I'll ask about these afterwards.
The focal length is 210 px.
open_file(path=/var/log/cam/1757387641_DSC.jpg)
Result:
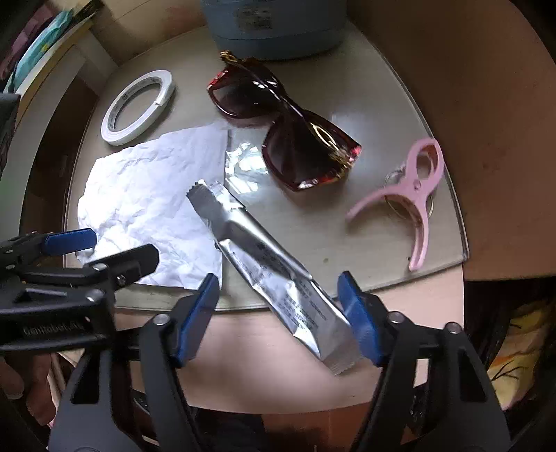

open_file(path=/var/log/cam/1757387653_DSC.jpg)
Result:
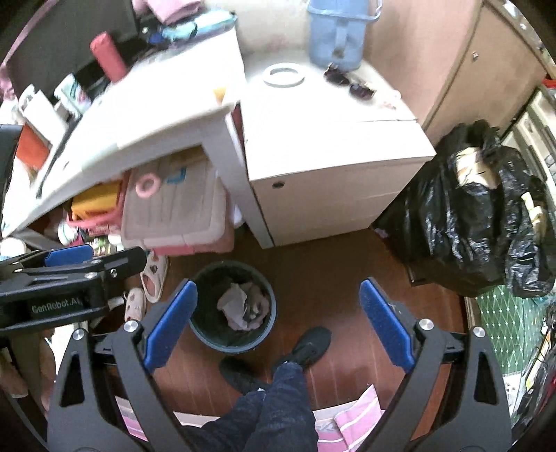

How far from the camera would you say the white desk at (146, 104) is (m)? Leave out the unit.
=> 0.259
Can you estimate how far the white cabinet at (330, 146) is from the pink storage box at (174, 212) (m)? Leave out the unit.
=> 0.340
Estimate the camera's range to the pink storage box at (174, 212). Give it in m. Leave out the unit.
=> 0.414
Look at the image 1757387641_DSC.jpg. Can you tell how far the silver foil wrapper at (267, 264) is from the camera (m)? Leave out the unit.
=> 0.119
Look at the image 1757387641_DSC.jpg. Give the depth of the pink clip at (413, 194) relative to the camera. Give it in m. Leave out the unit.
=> 0.115
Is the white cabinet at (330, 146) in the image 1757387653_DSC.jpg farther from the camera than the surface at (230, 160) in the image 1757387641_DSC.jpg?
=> yes
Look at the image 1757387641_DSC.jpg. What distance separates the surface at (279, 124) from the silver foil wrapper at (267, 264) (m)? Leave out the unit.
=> 0.089
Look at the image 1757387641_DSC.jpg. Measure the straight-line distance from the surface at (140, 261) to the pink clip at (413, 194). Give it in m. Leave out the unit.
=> 0.168
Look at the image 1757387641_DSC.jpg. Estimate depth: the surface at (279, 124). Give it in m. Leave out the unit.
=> 0.131
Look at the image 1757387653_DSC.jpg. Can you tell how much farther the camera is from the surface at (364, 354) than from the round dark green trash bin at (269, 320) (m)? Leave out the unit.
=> 0.181
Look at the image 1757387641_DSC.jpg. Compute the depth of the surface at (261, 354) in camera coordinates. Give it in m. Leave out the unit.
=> 0.125
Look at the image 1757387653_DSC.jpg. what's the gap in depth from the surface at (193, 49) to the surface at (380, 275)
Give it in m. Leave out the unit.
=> 0.501
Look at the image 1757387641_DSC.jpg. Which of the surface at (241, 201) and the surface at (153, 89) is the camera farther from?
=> surface at (153, 89)
